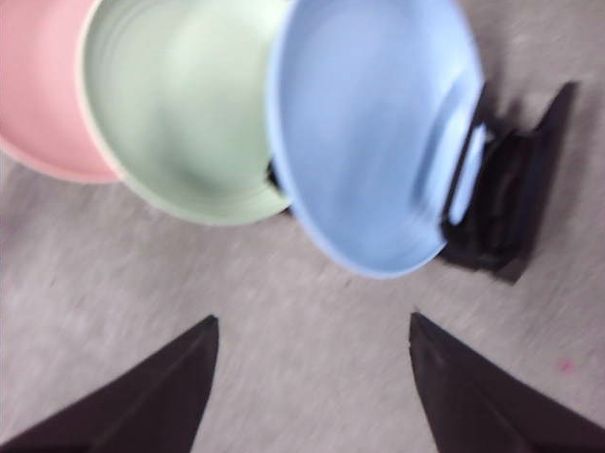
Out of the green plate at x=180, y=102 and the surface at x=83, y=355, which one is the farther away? the surface at x=83, y=355
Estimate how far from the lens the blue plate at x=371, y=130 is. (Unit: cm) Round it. approximately 29 centimeters
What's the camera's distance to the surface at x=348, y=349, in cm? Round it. approximately 33 centimeters
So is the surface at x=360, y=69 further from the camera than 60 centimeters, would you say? nope
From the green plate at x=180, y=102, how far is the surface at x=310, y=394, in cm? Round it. approximately 24 centimeters
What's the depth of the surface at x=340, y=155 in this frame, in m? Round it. approximately 0.27 meters
